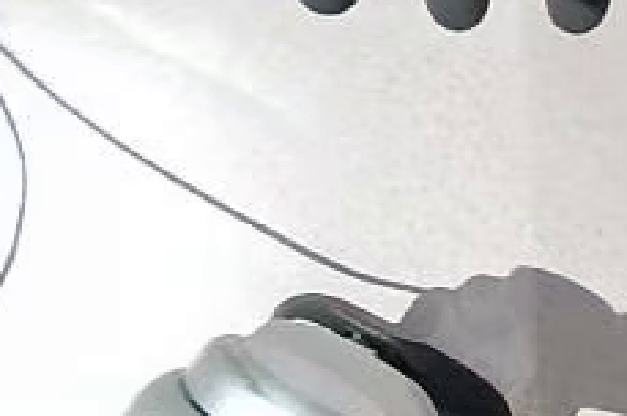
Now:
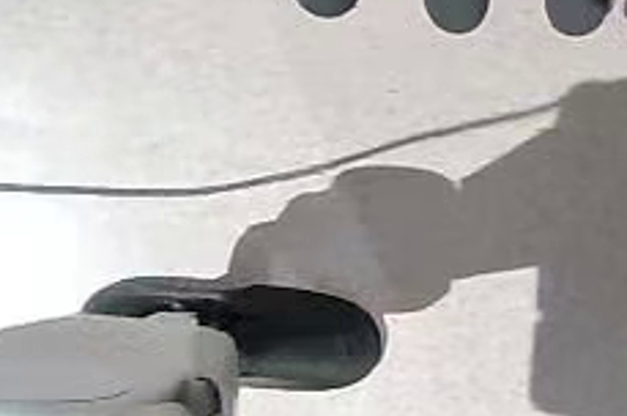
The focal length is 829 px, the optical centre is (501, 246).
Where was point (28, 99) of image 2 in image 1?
[302, 116]
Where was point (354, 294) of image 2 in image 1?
[501, 387]
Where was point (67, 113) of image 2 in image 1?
[327, 138]
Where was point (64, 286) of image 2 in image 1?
[262, 282]
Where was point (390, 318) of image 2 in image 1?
out of view
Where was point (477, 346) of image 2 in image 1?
out of view
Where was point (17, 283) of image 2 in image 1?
[227, 265]
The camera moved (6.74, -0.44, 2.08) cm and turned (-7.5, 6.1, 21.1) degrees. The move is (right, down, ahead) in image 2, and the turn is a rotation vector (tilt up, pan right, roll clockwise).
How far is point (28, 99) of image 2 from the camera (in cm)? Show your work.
In image 1: (302, 116)
Lens distortion: too large to triangulate
Estimated depth ≈ 57.3 cm
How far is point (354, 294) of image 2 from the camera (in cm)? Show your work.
In image 1: (501, 387)
Lens distortion: small
Corrected for the turn = (501, 387) rotated by (7.5, -6.1, -21.1) degrees = (446, 286)
Parallax in x = 446 - 354 = 92 px
Pixels from centre = 446 - 501 = -55 px
Depth = (focal length · move right - pixels from centre · move ahead) / parallax = (829 · 6.74 - (-55) · 2.08) / 92 = (5587.46 - (-114.4)) / 92 = 5701.86 / 92 = 62.0 cm
